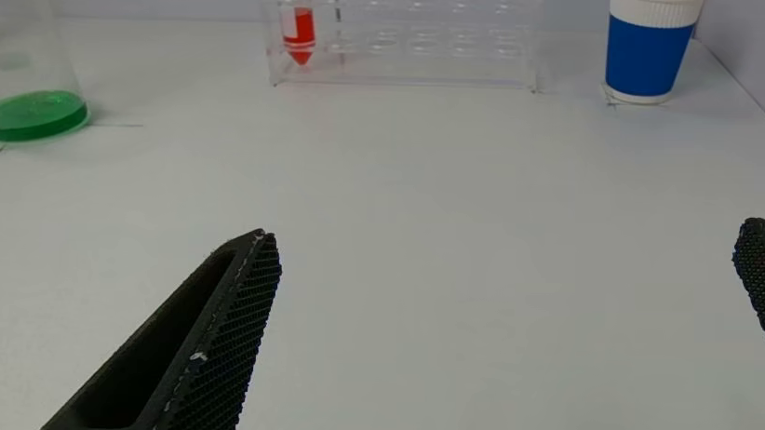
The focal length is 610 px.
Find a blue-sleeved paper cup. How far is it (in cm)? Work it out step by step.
Pixel: (652, 20)
Edges: (609, 36), (686, 41)
Size in pixels = sqrt((686 - 609)^2 + (41 - 36)^2) = 77 px
Real size: about 6.2 cm
Depth = focal length * real size / size in pixels = 610 * 6.2 / 77 = 49.1 cm
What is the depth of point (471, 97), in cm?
52.6
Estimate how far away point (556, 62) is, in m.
0.60
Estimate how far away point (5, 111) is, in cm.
42.7
